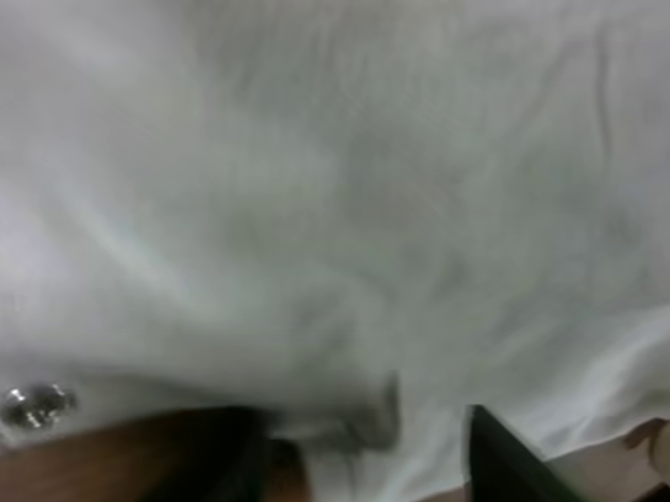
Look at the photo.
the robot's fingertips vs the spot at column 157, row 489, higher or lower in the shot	higher
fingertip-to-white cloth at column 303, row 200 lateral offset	left by 9 mm
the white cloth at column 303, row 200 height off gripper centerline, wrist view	up by 49 mm
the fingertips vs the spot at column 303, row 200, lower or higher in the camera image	lower
